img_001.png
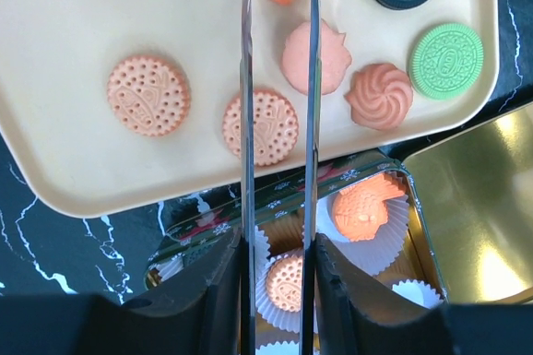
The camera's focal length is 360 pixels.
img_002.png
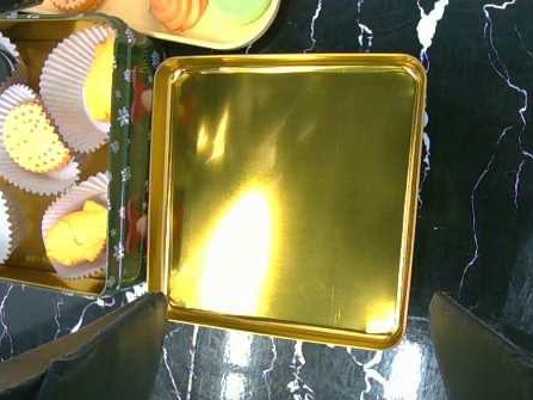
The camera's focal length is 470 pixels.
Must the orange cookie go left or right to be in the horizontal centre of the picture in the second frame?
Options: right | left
right
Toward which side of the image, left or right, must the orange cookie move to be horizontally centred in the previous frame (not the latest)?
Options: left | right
right
